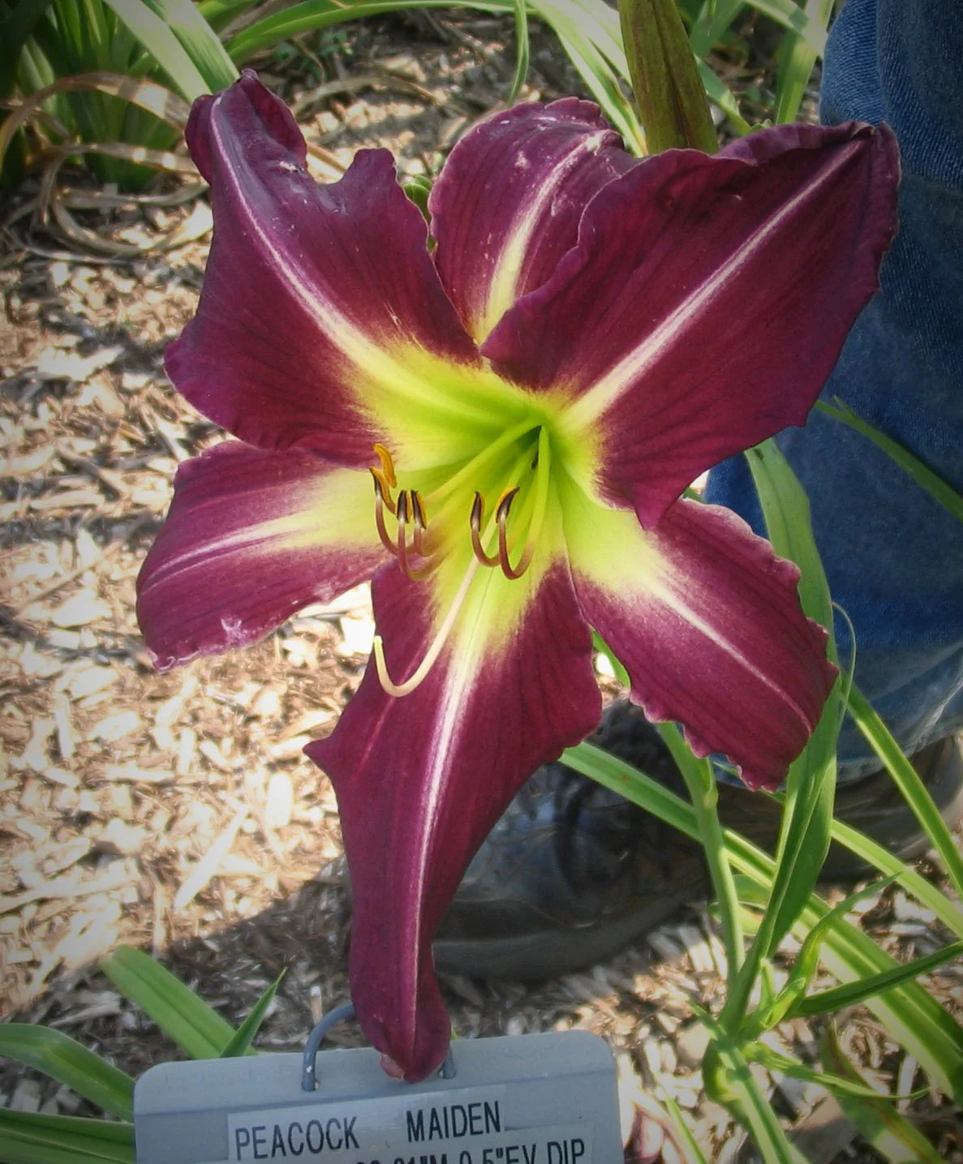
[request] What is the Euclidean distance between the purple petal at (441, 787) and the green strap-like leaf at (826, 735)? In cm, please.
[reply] 11.6 cm
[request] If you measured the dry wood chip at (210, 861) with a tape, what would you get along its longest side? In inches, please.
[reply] 1.9 in
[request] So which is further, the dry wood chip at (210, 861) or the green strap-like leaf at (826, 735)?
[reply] The dry wood chip
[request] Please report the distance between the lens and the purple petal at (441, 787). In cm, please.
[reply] 32.1 cm
